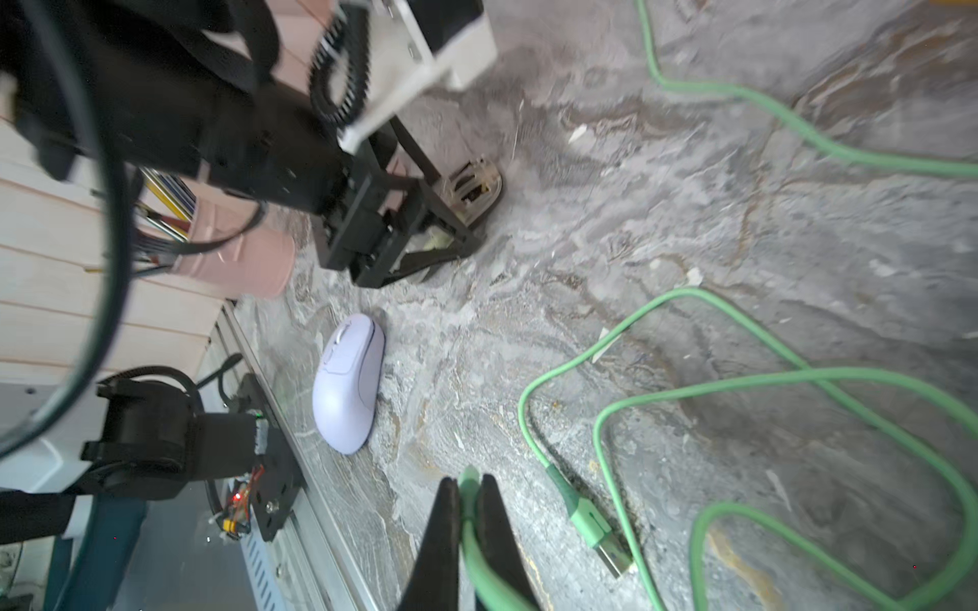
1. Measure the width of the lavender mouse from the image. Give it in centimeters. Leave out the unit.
5.3
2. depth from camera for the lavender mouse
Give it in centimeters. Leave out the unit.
27.4
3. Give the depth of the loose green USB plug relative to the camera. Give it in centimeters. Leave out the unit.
16.2
